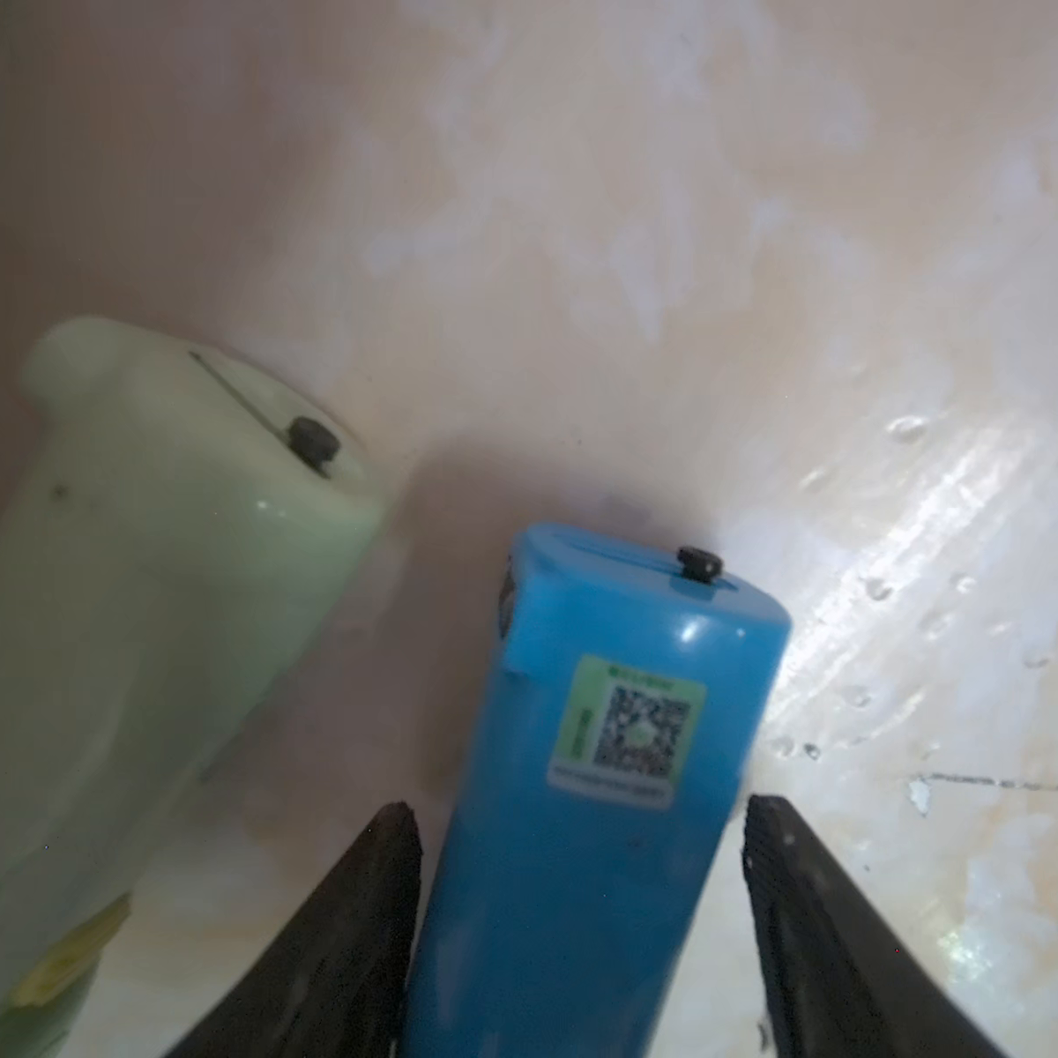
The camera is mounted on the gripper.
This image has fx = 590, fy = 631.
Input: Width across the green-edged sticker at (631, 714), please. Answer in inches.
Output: About 0.6 in.
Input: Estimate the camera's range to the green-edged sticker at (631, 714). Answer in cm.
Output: About 6.8 cm.
